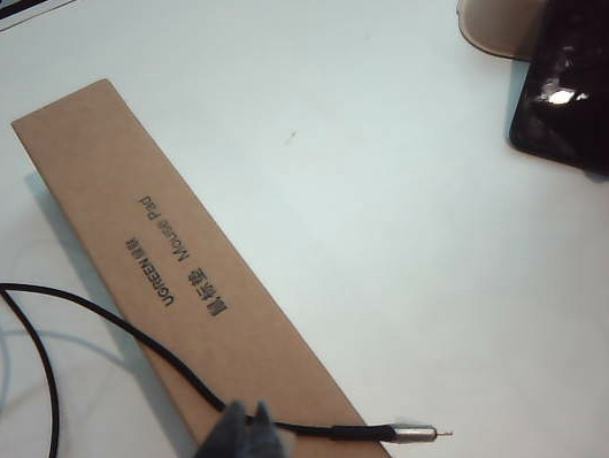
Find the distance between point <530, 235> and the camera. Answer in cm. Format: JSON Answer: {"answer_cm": 35.7}
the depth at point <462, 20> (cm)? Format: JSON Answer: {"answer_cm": 46.6}
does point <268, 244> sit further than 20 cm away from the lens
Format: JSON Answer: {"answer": true}
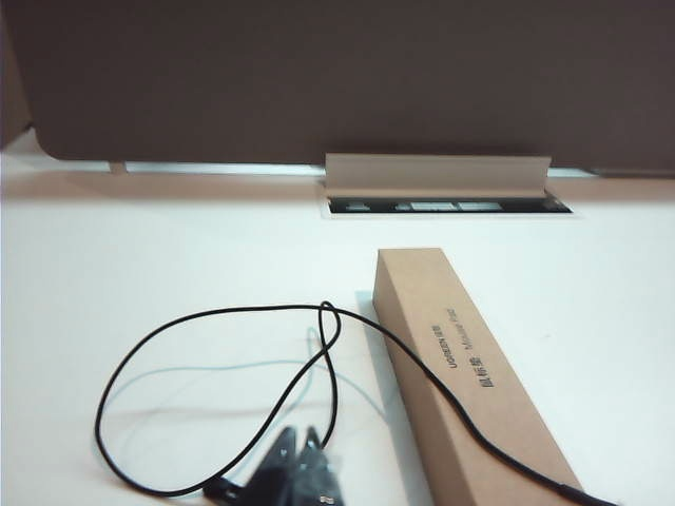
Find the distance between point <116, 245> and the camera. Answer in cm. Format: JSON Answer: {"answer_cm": 57.0}
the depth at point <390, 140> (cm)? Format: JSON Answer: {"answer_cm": 75.6}
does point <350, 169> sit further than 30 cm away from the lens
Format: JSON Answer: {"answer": true}
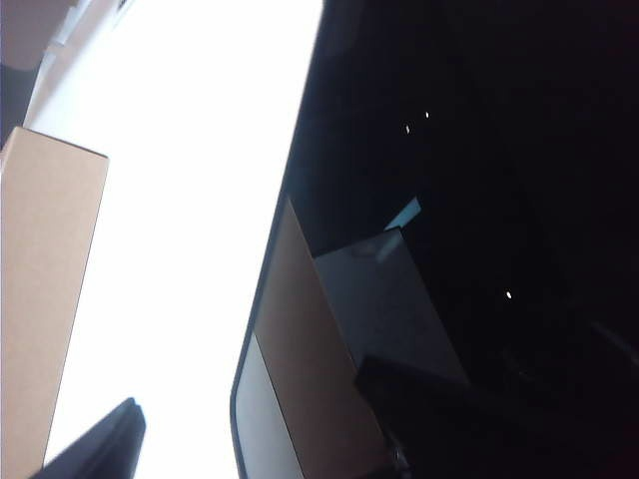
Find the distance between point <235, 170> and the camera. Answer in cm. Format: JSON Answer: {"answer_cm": 20.9}
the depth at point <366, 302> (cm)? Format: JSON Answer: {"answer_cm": 13.0}
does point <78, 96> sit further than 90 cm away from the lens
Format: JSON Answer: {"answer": false}
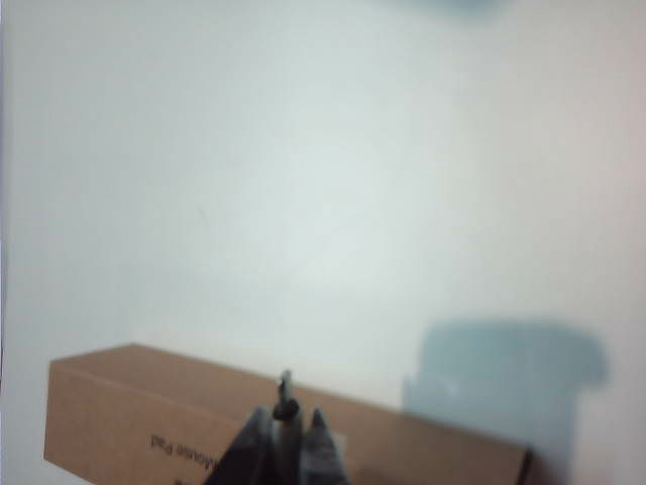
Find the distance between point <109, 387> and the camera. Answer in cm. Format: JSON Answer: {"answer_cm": 27.5}
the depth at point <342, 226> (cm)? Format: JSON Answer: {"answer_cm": 27.7}
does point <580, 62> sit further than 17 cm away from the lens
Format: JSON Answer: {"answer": true}
